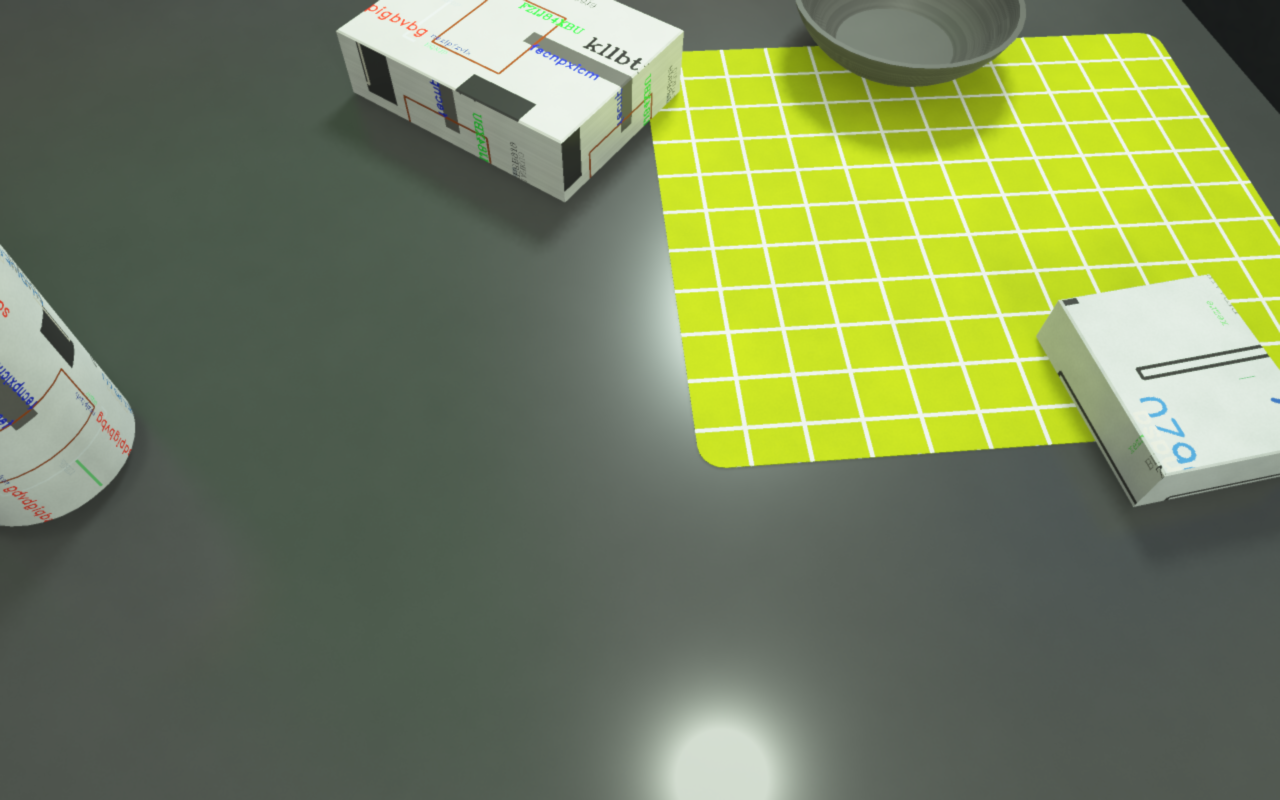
> Is the bowl at (912, 36) nearer to the camera than the box at (1169, 387), or the other way round?
the box
> How far does pixel (1082, 485) lie from the point of view of this shot? In centimeters, please. No need to be exact.
37 centimetres
> At what distance from the camera does pixel (54, 329) appear? In centimeters, please. No need to be exact.
31 centimetres
> pixel (82, 380) or pixel (1219, 300) nearer to camera
pixel (82, 380)
> Pixel (38, 271) is how far from the camera? In centimeters, please. No need to be exact.
42 centimetres
